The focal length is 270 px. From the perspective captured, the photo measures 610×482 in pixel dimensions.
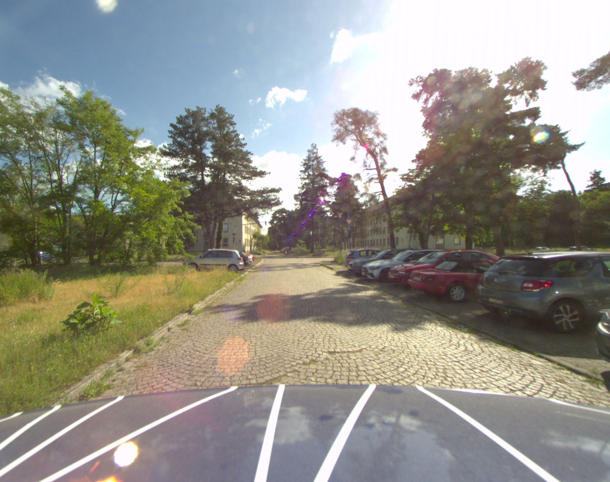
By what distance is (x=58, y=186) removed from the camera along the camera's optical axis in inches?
530

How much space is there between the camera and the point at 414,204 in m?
18.2

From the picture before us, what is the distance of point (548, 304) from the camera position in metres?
5.17

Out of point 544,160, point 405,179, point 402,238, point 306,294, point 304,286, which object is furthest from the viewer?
point 402,238

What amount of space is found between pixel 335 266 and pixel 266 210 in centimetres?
1938

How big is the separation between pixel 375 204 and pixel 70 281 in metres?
34.3

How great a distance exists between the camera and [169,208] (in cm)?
1436

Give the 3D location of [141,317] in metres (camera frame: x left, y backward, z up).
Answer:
(3.44, -5.29, -1.59)

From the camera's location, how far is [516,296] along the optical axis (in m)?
5.52

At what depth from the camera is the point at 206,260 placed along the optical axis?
1600 centimetres

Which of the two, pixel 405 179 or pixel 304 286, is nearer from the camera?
pixel 304 286

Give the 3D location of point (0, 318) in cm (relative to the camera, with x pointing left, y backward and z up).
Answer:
(705, -552, -179)

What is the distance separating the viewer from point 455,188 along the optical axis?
60.3 ft

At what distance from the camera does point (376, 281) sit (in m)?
12.3

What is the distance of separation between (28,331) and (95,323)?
2.28 meters

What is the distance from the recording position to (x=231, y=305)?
7.77 m

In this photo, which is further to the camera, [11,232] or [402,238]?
[402,238]

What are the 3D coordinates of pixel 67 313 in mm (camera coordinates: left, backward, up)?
(5946, -6130, -1815)

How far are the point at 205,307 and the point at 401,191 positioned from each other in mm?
43535

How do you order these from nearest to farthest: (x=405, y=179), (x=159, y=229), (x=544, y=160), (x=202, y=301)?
(x=202, y=301) < (x=159, y=229) < (x=544, y=160) < (x=405, y=179)

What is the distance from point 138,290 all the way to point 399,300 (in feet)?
30.7

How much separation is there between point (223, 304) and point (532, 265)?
7.61 m

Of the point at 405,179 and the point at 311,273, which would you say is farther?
the point at 405,179
